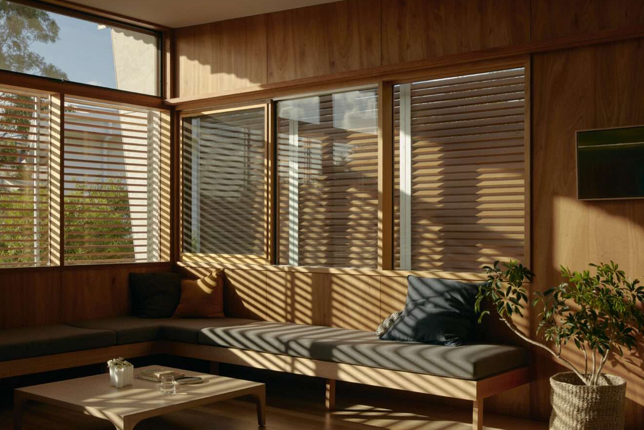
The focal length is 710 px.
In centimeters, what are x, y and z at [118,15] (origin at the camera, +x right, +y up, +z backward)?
(-174, 171, -610)

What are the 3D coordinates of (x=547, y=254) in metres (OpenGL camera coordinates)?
(1.46, -0.25, -4.58)

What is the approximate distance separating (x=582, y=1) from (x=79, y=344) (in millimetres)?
4065

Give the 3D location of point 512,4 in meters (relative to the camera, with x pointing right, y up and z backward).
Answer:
(1.26, 1.39, -4.71)

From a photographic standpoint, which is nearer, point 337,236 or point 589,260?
point 589,260

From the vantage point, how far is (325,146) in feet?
18.7

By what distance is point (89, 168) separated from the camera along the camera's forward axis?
19.7 ft

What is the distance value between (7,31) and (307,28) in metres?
2.33

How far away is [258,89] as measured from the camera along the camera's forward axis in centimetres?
589

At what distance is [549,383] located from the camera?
448 centimetres

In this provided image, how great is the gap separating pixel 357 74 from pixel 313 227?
4.16 feet

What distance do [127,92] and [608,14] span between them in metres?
3.95

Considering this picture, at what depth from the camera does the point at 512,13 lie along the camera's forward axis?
4710 millimetres

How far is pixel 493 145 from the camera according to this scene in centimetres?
487

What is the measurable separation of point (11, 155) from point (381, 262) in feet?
9.80

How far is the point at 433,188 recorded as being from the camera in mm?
5131

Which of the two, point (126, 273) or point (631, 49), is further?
point (126, 273)

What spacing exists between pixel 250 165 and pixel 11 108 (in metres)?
1.94

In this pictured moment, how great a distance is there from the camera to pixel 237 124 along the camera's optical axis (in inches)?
245

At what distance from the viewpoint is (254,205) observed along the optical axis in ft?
20.0
